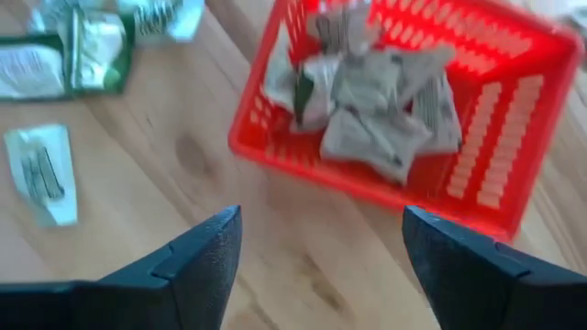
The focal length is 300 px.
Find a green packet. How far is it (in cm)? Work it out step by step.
Position in the image: (101, 30)
Edge pixels: (71, 50), (132, 50)
Span in the image = 132 - 71 = 61 px
Real span ~ 3.5 cm
Depth = focal length * real span / span in the image = 300 * 3.5 / 61 = 17.2 cm
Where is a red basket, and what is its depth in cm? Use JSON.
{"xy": [512, 68], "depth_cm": 17.8}
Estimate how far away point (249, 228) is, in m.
0.200
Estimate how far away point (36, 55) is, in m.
0.178
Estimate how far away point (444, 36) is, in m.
0.174
